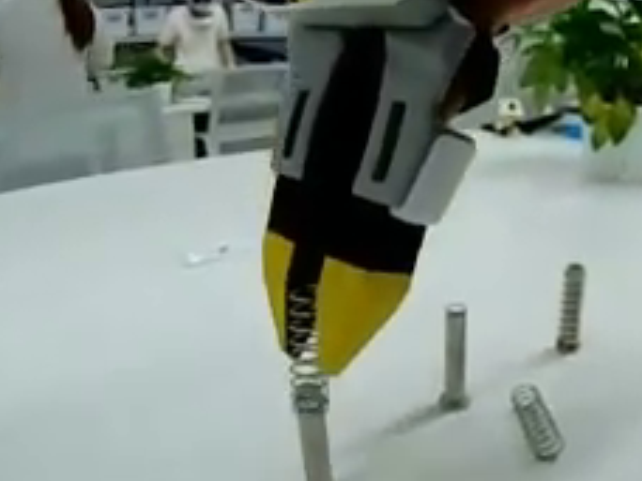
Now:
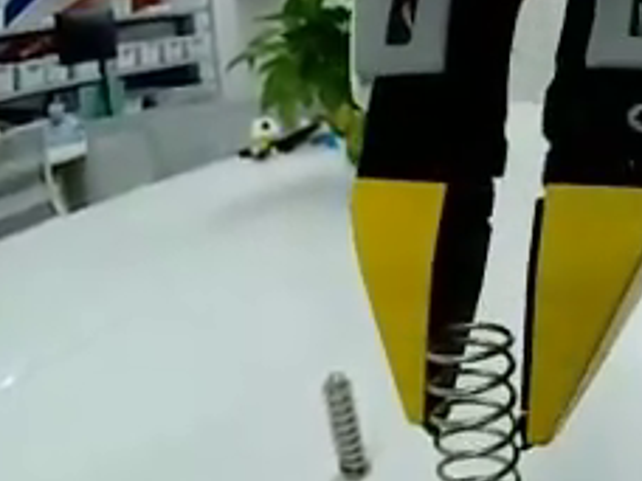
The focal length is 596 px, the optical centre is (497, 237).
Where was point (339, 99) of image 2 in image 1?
[592, 89]
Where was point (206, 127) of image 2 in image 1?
hidden
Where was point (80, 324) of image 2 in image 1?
hidden
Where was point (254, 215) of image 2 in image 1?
[496, 177]
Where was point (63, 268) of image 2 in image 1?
hidden
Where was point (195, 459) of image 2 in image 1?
[433, 325]
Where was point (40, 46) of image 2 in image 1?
out of view
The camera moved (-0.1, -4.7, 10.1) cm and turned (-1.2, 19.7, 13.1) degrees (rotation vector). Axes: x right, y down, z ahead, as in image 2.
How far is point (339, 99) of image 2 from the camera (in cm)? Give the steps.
Same point in image 1: (592, 89)
Lens distortion: too large to triangulate
Estimated depth: about 78.8 cm
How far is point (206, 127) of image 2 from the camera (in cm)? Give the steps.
Same point in image 1: hidden, so can't triangulate
Estimated depth: about 188.5 cm
